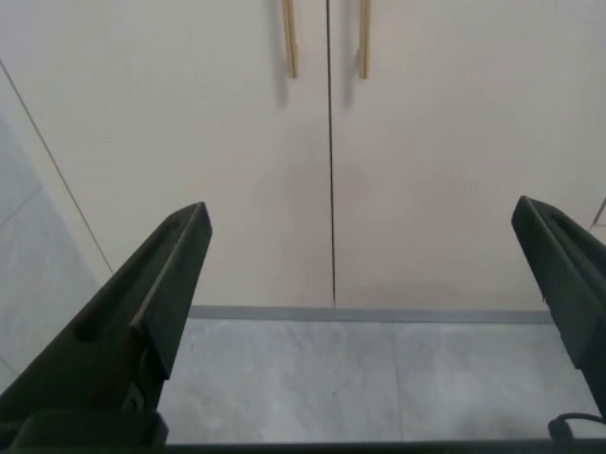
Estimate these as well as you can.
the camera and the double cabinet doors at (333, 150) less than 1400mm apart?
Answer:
Yep
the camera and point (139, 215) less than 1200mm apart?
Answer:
Yep
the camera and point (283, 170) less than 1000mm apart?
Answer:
Yep
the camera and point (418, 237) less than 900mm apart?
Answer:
Yep
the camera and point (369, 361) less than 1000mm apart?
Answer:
Yep
